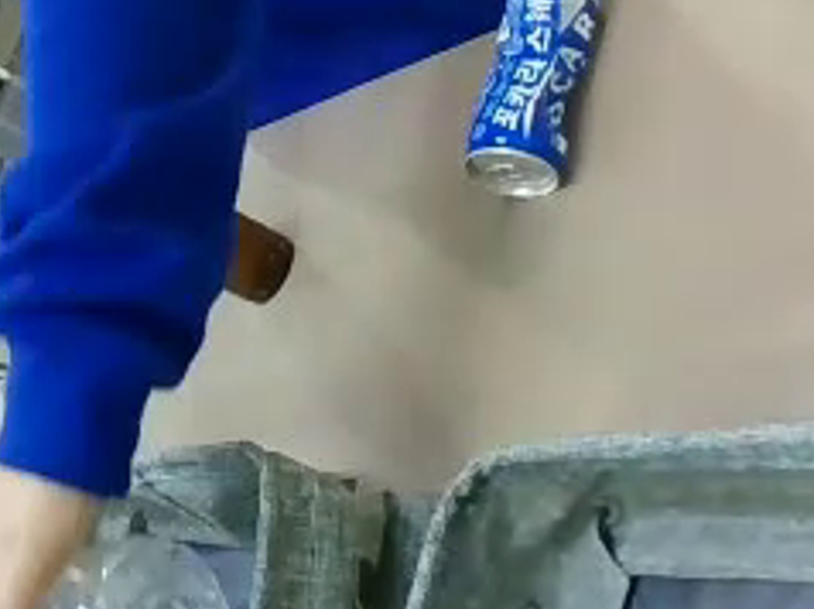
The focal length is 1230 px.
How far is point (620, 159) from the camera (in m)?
0.610
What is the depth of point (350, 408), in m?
0.730
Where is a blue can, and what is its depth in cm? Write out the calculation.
Pixel: (555, 5)
Endpoints: (493, 68), (576, 88)
Apparent span = sqrt((576 - 493)^2 + (88 - 68)^2) = 85 px
Real span ≈ 4.6 cm
Depth = focal length * real span / apparent span = 1230 * 4.6 / 85 = 66.6 cm
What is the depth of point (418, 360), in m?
0.691
